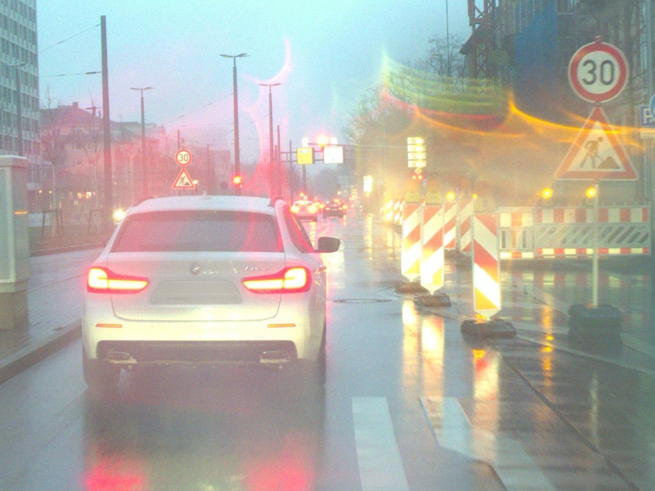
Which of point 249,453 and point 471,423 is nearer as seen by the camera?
point 249,453

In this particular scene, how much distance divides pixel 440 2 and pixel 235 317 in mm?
6282

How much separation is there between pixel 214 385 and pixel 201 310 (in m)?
0.51

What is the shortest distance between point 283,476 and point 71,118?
6.00 metres

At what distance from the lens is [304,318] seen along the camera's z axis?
11180mm

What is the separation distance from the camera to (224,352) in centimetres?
1114

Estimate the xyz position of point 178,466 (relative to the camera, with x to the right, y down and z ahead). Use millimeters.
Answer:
(-1008, 1484, 11099)

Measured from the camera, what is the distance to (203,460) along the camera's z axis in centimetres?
1099

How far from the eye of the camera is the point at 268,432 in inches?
437

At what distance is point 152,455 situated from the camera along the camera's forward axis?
36.3ft

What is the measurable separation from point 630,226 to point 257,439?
19661 millimetres

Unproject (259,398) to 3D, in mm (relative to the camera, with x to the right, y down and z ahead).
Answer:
(-465, 1031, 11134)

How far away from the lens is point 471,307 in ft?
56.1

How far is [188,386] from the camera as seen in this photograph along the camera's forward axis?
36.7 ft

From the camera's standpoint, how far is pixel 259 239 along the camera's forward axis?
11.2m

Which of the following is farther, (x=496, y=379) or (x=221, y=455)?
(x=496, y=379)

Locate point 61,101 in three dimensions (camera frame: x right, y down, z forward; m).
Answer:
(-2.58, -1.39, 15.90)

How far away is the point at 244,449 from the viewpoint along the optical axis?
1115 cm

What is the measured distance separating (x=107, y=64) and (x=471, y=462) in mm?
5547

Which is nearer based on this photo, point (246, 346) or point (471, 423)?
point (246, 346)

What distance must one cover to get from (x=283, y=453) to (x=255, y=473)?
0.24m
